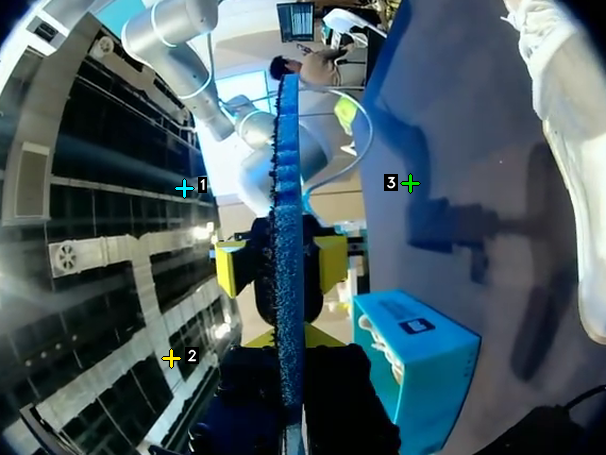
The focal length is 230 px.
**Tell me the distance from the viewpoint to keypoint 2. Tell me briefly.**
400 cm.

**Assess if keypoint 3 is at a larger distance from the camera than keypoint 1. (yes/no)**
no

